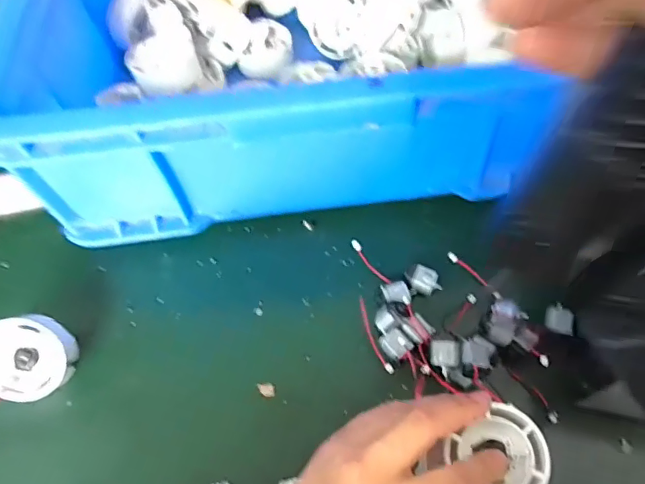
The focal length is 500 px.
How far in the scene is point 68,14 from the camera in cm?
43.9

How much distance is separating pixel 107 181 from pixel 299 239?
149 millimetres

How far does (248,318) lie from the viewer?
1.262 ft

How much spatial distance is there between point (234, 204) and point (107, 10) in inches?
9.06

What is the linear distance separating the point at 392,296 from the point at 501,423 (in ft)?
0.425

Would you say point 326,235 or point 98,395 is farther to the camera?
point 326,235

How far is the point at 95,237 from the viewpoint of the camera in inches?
15.54

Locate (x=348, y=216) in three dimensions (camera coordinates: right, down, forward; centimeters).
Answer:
(2.2, -1.9, 41.4)

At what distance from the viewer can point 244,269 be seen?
0.402 m

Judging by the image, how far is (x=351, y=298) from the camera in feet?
1.265

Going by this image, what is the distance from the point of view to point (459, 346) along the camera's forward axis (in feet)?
1.085

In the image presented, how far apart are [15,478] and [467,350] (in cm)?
31.1

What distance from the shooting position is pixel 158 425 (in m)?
0.350

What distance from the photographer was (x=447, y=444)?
0.248 m

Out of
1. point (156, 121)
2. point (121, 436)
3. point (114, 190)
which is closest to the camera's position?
point (156, 121)

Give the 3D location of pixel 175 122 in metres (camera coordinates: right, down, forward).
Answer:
(-0.082, -0.066, 0.296)

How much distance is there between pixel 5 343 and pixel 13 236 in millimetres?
110

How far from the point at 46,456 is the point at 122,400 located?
2.25 inches

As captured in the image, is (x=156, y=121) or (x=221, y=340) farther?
(x=221, y=340)

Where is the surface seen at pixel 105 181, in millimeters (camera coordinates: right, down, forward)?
(-159, -42, 384)

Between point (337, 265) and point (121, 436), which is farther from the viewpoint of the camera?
point (337, 265)

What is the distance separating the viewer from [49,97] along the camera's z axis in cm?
37.4

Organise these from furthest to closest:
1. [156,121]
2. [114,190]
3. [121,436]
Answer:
[114,190], [121,436], [156,121]
